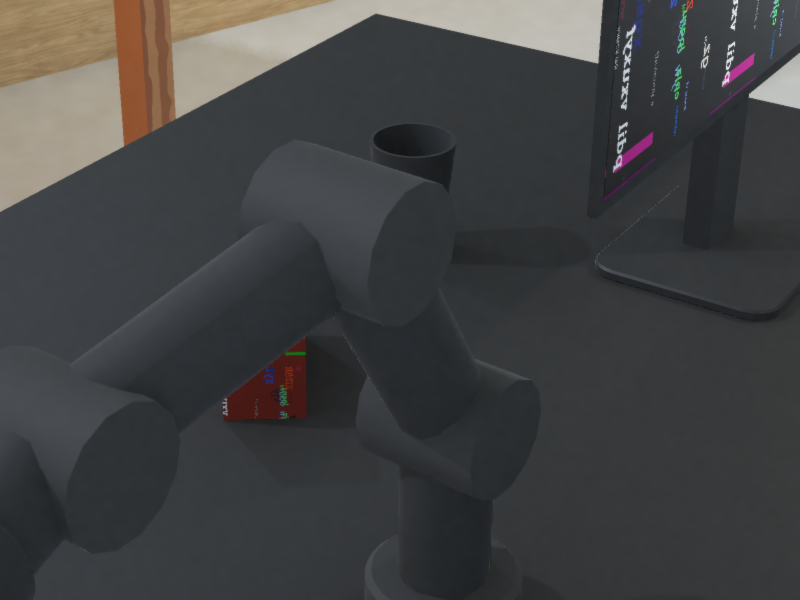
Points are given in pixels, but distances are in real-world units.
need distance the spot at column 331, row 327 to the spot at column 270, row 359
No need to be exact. About 0.57 m apart.
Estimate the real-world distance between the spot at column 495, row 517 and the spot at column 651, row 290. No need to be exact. It's about 0.35 m.
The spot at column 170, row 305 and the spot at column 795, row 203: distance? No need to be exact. I'd say 0.92 m.
